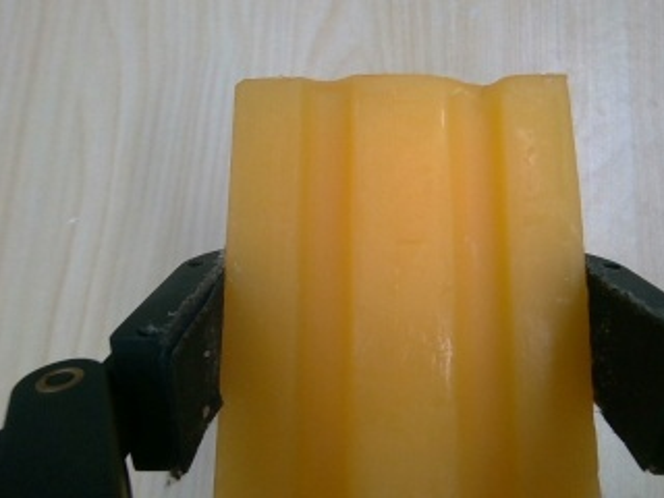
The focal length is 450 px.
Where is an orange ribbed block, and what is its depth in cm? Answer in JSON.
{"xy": [407, 382], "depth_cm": 7.7}
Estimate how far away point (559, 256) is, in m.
0.080
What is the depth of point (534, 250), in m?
0.080
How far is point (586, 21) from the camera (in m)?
0.217
